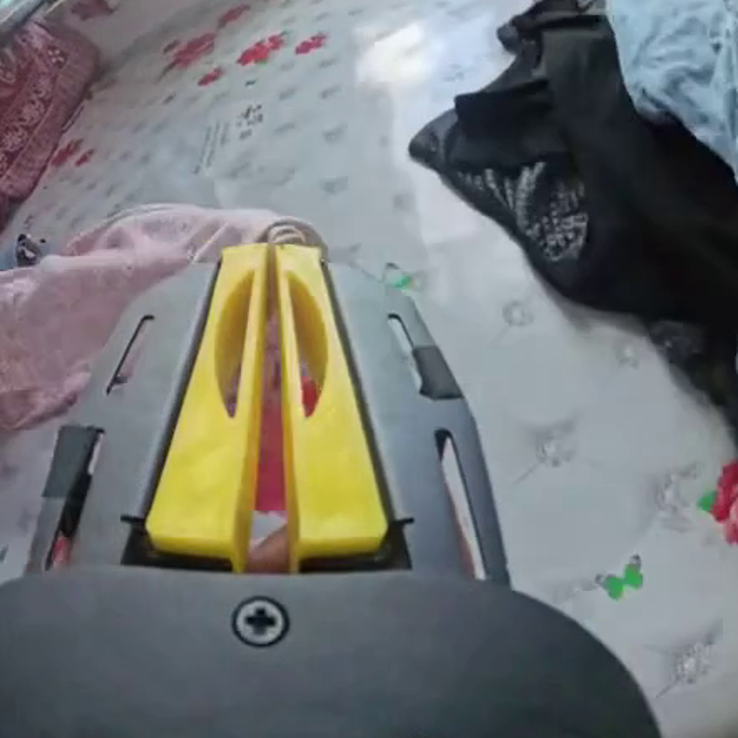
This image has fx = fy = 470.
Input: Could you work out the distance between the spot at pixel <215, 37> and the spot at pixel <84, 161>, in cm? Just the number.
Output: 58.1
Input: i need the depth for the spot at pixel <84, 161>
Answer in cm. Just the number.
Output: 108.6
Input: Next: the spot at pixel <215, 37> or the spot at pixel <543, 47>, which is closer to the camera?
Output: spot at pixel <543, 47>
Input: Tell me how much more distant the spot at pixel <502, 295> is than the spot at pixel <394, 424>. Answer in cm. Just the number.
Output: 42.3
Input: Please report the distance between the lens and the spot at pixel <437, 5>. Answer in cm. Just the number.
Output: 81.2
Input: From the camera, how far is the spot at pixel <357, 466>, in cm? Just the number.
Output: 7.4
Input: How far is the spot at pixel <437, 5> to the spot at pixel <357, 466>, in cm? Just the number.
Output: 108.1
